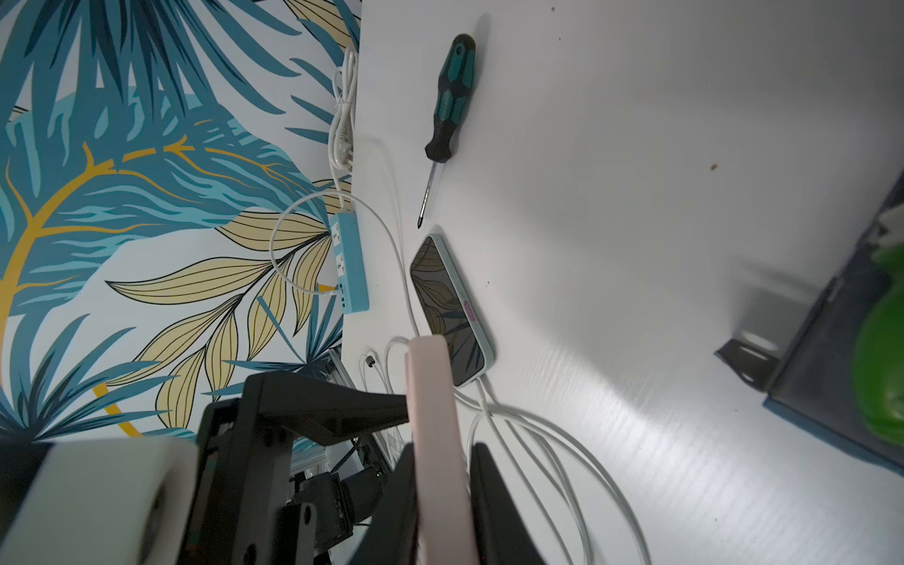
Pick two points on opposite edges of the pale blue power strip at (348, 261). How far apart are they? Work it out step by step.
True span: about 15.8 cm
Opposite edges: (341, 212), (356, 311)
Span in pixels = sqrt((356 - 341)^2 + (311 - 212)^2) = 100 px
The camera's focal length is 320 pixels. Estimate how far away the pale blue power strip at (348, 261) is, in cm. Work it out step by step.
Depth = focal length * true span / span in pixels = 320 * 15.8 / 100 = 50.6 cm
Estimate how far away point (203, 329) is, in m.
0.576
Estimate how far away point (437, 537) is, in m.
0.068
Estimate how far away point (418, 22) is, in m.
0.353
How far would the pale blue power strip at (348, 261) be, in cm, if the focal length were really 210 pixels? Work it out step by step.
Depth = focal length * true span / span in pixels = 210 * 15.8 / 100 = 33.2 cm
